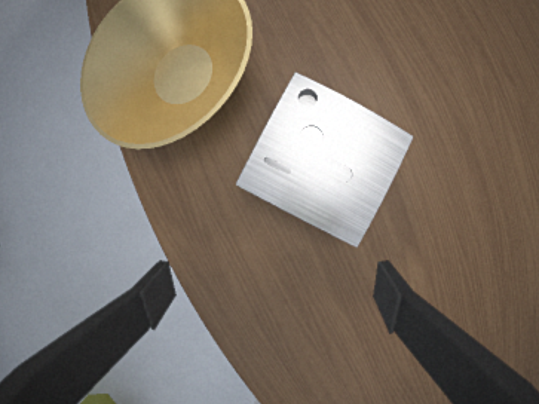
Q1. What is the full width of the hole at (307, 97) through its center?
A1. 1.5 cm

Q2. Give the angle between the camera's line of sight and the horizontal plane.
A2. 82 degrees

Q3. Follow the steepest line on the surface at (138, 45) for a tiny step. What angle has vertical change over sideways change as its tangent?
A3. 52 degrees

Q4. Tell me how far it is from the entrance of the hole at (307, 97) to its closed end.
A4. 1.7 cm

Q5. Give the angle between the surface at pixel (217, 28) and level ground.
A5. 53 degrees

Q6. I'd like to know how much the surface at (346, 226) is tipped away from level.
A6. 0 degrees

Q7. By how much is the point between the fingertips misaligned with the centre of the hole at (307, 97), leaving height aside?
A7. 10.8 cm

